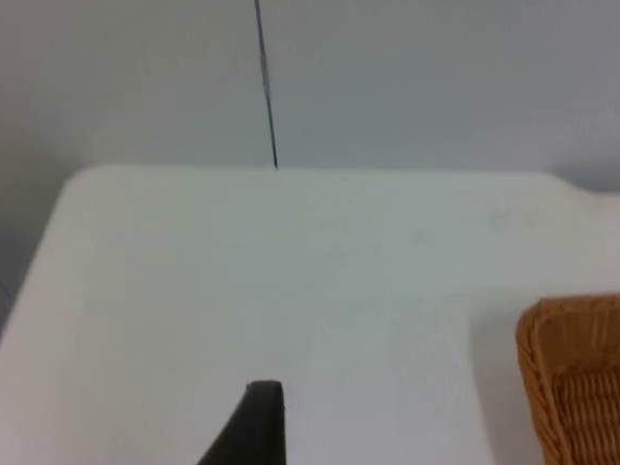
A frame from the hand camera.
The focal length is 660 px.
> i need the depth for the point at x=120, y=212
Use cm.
65.3cm
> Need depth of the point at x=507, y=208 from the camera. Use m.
0.647m
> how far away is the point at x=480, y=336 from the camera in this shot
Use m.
0.551m
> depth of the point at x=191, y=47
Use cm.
58.5cm
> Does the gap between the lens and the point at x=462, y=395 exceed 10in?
Yes
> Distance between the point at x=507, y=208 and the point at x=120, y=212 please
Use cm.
38.0cm
